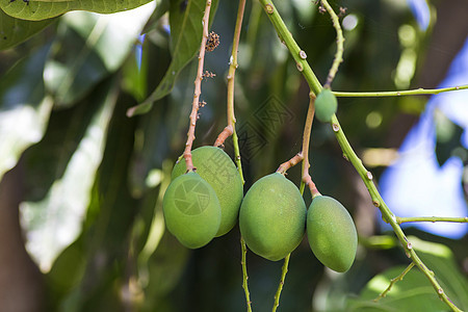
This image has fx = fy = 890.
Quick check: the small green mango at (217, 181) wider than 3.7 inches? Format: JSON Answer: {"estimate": false}
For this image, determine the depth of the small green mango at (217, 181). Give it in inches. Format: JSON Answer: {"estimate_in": 30.0}
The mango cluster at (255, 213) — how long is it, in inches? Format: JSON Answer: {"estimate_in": 6.6}
